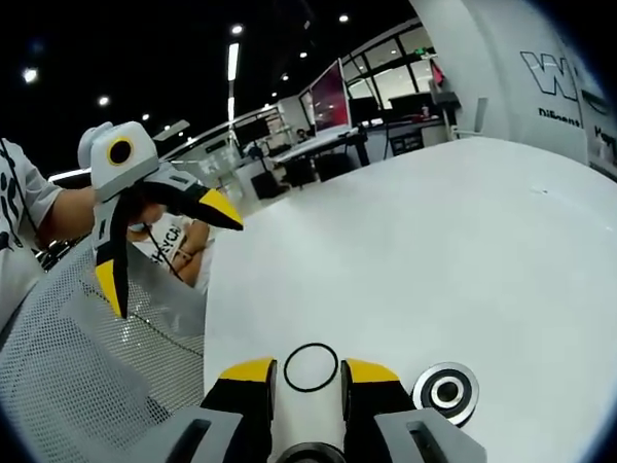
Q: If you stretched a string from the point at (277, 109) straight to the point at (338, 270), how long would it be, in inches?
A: 200 inches.
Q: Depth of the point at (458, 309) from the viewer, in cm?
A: 14 centimetres.
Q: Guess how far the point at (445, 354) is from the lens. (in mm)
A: 112 millimetres.
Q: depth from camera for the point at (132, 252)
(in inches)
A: 9 inches.
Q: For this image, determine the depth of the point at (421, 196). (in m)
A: 0.34 metres.
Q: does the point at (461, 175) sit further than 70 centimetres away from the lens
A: No.
